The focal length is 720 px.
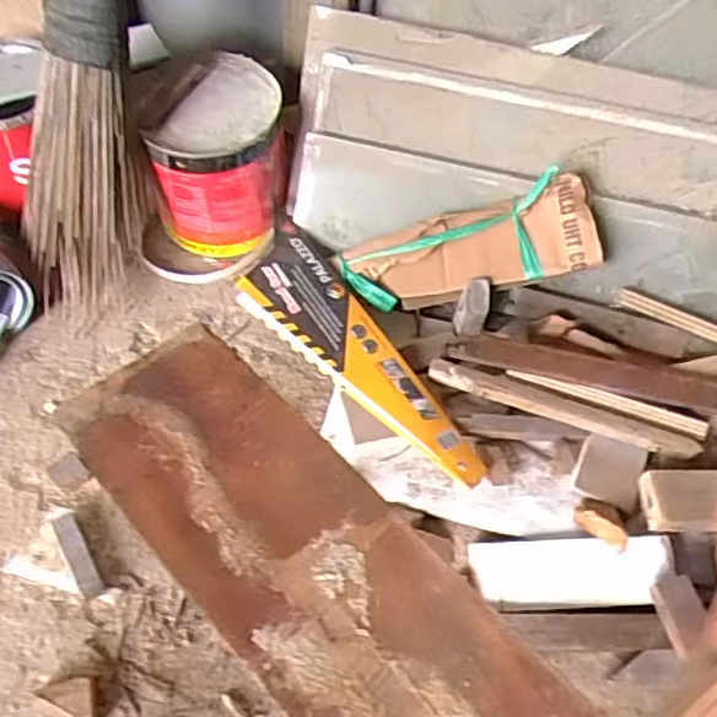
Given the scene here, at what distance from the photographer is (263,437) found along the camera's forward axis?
1.477 ft

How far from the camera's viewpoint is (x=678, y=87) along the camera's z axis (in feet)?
2.295

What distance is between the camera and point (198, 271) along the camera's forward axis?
80.2cm

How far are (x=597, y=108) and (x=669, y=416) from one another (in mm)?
312

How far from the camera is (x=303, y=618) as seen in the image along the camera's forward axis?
1.276 ft

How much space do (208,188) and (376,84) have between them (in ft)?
0.654

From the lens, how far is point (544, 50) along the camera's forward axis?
70.7cm

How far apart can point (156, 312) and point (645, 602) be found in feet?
1.830

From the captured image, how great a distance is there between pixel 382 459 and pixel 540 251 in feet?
0.865

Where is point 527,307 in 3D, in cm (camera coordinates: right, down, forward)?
(17.6, -5.3, 74.7)

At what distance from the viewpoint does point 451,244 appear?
72.5cm

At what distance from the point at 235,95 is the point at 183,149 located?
0.297ft

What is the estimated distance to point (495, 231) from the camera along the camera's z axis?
2.366ft

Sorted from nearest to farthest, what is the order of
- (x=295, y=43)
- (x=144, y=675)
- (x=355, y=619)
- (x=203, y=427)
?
(x=355, y=619)
(x=203, y=427)
(x=144, y=675)
(x=295, y=43)

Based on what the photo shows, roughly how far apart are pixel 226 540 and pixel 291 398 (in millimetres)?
328

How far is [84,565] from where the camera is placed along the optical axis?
1.995ft

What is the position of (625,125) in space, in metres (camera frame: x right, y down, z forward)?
(0.265, -0.231, 0.712)

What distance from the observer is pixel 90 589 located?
1.972ft

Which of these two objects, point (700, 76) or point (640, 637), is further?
point (700, 76)

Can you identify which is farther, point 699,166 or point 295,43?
point 295,43

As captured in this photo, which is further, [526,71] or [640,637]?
[526,71]

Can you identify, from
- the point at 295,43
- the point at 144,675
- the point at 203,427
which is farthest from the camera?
the point at 295,43

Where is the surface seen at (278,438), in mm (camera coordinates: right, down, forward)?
(-51, 51, 451)
